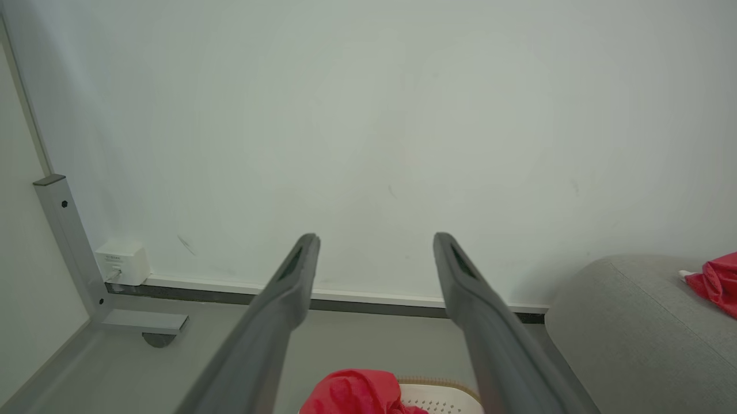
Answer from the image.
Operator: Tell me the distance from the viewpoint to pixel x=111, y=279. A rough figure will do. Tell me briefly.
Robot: About 64 centimeters from the camera.
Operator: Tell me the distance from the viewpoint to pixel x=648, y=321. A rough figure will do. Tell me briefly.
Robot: About 46 centimeters from the camera.
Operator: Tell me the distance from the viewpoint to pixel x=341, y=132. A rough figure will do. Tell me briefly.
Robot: About 57 centimeters from the camera.
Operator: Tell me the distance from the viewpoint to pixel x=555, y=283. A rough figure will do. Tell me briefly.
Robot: About 78 centimeters from the camera.
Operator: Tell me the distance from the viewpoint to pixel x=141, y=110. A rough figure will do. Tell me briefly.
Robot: About 53 centimeters from the camera.
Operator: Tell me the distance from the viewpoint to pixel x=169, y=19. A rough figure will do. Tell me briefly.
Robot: About 47 centimeters from the camera.
